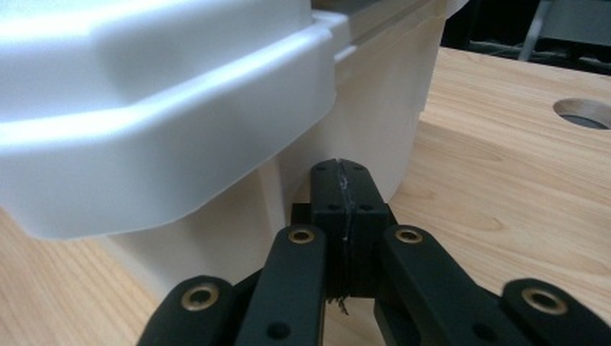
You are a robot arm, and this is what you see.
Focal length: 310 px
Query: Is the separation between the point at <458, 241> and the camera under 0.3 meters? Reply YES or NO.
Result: YES.
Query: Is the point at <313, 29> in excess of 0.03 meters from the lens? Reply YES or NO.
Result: YES.
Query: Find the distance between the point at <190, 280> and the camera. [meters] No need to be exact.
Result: 0.06 meters.
